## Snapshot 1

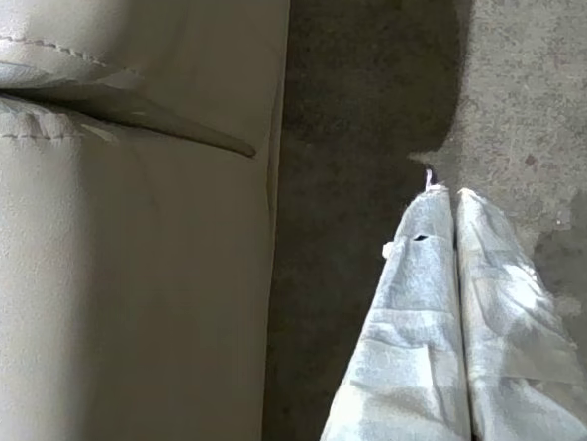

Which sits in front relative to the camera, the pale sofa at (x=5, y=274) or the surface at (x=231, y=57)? The closer one is the pale sofa at (x=5, y=274).
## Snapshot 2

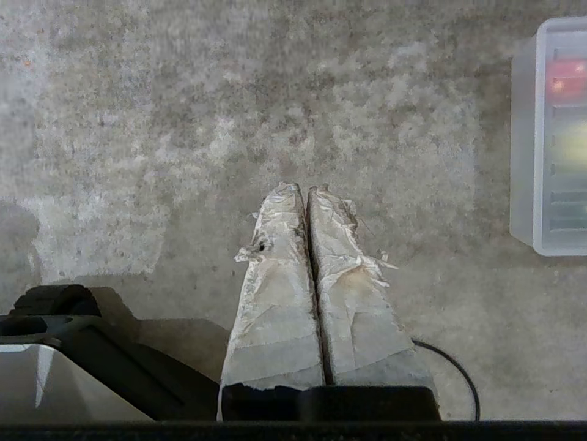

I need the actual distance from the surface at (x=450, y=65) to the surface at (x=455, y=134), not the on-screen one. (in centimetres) ~9.4 centimetres
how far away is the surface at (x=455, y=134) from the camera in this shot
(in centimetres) The surface at (x=455, y=134) sits about 54.9 centimetres away.
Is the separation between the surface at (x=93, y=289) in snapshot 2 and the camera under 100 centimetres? Yes.
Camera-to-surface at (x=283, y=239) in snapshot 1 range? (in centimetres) About 58.6 centimetres from the camera.
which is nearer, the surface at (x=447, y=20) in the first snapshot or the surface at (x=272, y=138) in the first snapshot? The surface at (x=272, y=138) in the first snapshot is in front.
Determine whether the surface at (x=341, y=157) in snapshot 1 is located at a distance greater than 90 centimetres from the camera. No.
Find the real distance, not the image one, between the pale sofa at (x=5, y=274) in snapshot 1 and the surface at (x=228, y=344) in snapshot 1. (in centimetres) I'd say 16.1 centimetres.
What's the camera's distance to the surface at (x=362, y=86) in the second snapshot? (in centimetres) 54.9 centimetres from the camera.
